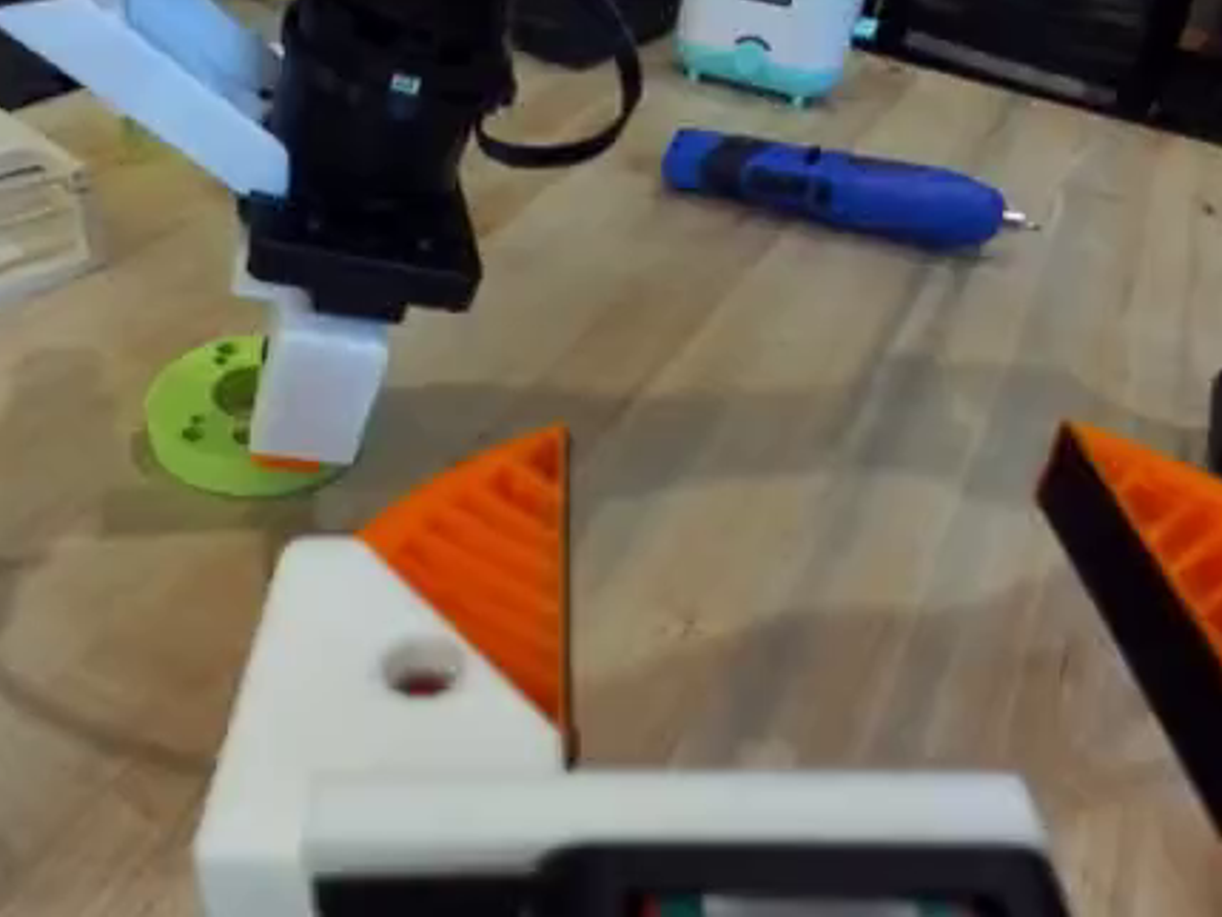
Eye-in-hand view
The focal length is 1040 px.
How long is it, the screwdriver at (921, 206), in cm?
roughly 20.8 cm
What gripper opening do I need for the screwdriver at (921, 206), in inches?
roughly 1.6 in
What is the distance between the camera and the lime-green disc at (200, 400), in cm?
roughly 41.2 cm
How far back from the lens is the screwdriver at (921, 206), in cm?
roughly 60.6 cm
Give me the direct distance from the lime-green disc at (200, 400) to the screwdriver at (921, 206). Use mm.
roughly 419 mm
